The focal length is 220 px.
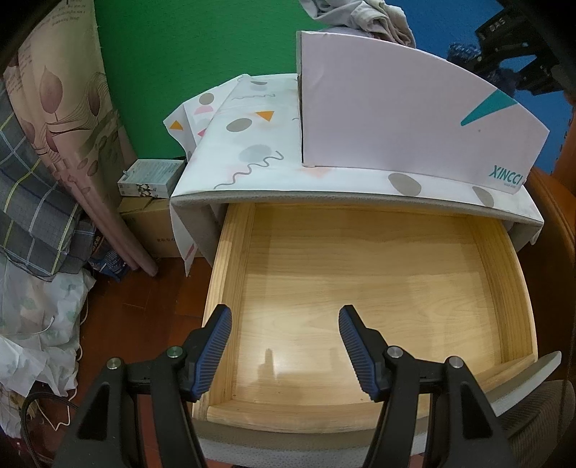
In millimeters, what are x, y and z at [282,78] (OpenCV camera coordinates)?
(-4, -330, 340)

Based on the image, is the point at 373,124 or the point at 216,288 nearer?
the point at 373,124

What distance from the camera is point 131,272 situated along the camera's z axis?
642 millimetres

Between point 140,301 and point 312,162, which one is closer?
point 312,162

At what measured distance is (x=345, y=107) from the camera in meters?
0.131

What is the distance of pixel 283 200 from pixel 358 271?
15.7cm

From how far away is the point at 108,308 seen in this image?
571 millimetres

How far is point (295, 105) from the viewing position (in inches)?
10.13

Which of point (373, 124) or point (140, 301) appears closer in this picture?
point (373, 124)

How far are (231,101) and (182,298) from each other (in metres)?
0.536

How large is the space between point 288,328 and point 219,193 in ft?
0.531

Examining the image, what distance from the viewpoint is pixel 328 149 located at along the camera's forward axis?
0.162 m

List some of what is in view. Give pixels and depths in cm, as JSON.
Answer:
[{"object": "wooden drawer", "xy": [360, 274], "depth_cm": 27.1}]

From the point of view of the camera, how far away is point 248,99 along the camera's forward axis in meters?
0.272

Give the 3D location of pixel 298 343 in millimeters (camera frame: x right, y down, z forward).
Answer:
(15, 107, 229)

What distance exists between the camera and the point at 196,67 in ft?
1.172

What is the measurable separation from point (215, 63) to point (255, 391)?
1.987 feet

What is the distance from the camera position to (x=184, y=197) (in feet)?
0.570
